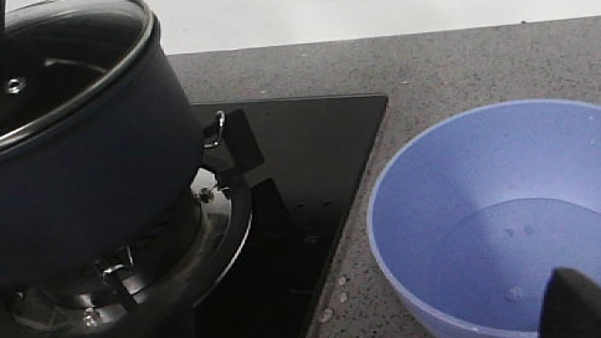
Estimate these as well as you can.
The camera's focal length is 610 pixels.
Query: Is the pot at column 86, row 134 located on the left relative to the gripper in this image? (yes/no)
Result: yes
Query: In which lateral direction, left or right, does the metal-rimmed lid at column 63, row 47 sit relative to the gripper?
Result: left
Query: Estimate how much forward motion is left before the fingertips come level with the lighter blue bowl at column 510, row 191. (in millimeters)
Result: 219mm or so.
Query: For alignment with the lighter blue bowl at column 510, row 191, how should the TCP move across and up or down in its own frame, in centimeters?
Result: You'd move 8.3cm right and 7.2cm down.
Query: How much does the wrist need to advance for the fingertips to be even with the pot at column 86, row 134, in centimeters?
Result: 17.8cm more.
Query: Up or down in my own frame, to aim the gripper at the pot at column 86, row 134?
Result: Move the gripper down.
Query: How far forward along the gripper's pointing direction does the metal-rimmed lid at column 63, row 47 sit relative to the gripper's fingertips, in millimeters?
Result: Approximately 246mm.
